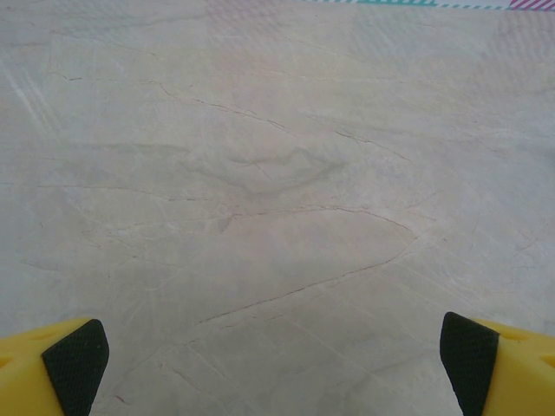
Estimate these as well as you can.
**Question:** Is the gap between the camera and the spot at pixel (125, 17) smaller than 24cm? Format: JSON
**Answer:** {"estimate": false}

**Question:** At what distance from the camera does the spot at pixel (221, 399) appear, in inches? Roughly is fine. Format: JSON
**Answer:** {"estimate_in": 5}

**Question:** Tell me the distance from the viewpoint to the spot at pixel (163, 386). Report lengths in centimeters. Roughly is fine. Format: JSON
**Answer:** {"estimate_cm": 13}

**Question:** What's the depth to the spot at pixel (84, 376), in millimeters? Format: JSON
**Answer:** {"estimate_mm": 84}

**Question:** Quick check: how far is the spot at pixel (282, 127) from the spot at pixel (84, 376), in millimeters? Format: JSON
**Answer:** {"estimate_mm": 184}

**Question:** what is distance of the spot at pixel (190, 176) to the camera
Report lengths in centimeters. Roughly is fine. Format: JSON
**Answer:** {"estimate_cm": 20}

